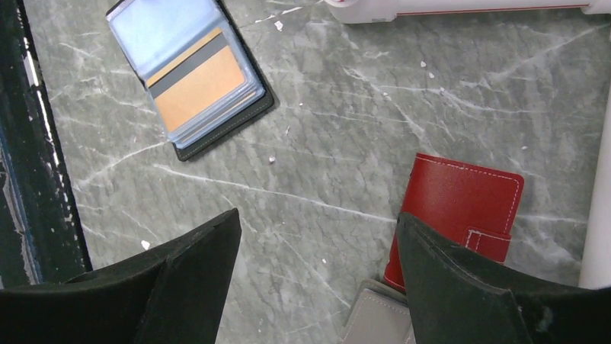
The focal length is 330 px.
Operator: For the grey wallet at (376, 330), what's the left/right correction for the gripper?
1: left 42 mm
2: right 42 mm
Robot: 2
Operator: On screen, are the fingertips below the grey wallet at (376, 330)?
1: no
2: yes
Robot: 1
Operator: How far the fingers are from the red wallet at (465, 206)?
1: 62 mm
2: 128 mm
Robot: 2
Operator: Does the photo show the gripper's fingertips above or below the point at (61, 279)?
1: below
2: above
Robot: 2
